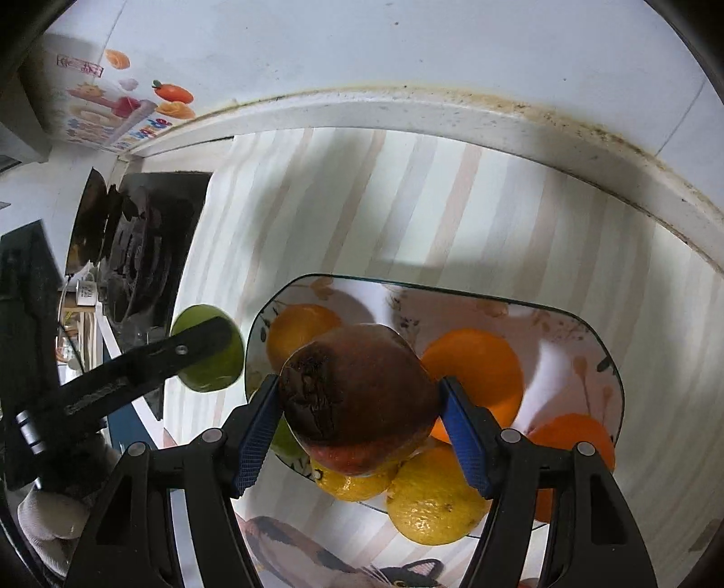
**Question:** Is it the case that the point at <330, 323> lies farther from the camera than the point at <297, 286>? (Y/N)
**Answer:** N.

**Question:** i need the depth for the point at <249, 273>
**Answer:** 25.0 cm.

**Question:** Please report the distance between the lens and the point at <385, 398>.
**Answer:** 8.4 cm.

